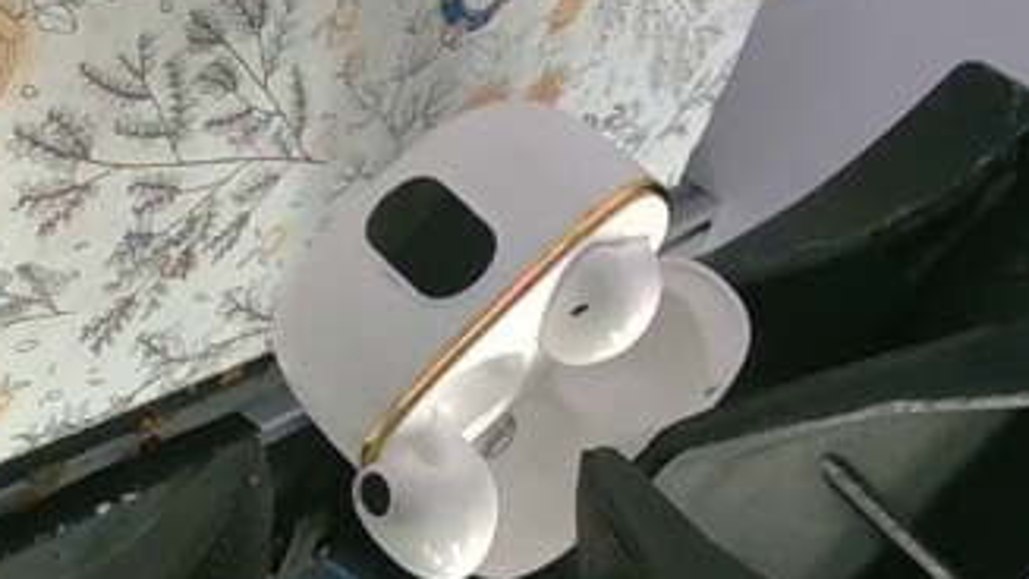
Side to side, the width of the white earbud located at 608,291 is about 15 millimetres.
The camera depth at the white earbud located at 608,291 is 172 millimetres.
